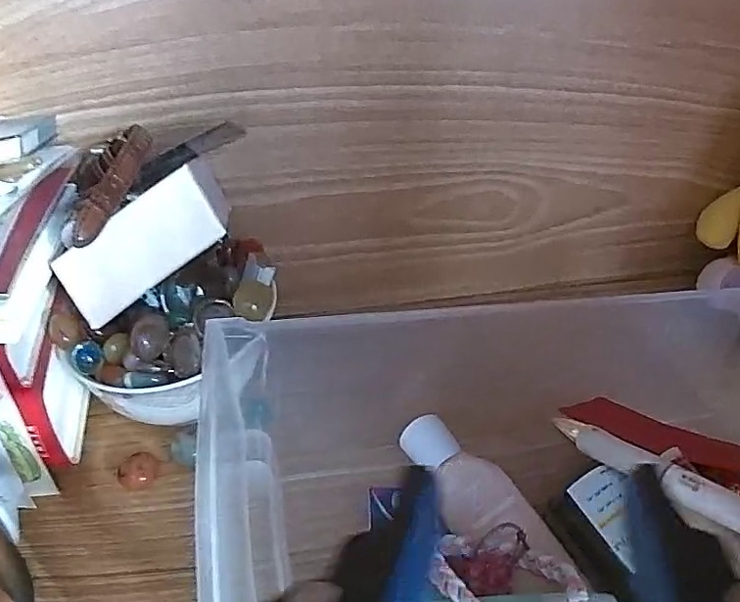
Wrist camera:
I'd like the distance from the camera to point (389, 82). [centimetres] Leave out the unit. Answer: 28.9
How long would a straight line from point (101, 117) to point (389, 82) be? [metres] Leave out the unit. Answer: 0.146
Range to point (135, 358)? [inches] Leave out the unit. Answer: 9.5
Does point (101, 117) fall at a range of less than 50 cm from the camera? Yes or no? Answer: yes
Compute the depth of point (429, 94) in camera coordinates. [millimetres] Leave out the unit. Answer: 297
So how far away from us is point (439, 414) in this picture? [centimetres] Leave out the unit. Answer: 26.1
